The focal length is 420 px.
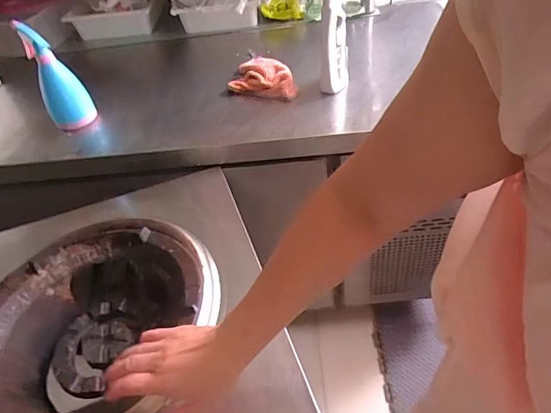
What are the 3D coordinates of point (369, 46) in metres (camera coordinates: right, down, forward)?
(0.225, -0.382, 0.971)

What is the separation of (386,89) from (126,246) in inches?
22.29

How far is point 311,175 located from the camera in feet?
2.736

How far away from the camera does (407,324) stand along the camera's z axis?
128.7cm

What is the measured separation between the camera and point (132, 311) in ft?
2.185

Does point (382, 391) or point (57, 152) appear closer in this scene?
point (57, 152)

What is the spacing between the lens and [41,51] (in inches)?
30.27

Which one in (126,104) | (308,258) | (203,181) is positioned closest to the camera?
(308,258)

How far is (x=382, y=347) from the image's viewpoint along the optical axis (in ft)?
4.087

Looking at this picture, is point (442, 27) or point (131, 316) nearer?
point (442, 27)

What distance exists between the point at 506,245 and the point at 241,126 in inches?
23.26

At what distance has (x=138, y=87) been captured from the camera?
96.5 cm

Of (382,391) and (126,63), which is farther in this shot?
(382,391)

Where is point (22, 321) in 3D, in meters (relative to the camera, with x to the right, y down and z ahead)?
(-0.349, 0.156, 0.621)

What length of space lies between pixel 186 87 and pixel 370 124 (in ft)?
1.403

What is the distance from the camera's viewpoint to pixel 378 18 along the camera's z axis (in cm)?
106.3

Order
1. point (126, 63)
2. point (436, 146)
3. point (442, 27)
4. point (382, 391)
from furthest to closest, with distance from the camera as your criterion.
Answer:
point (382, 391), point (126, 63), point (436, 146), point (442, 27)

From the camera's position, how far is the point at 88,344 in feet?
2.093

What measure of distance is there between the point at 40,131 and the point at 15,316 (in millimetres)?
442

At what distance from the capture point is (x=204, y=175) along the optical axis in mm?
806

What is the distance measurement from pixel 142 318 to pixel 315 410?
0.985ft

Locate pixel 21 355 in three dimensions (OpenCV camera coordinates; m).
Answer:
(-0.344, 0.200, 0.614)

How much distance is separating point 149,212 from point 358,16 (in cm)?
73.3
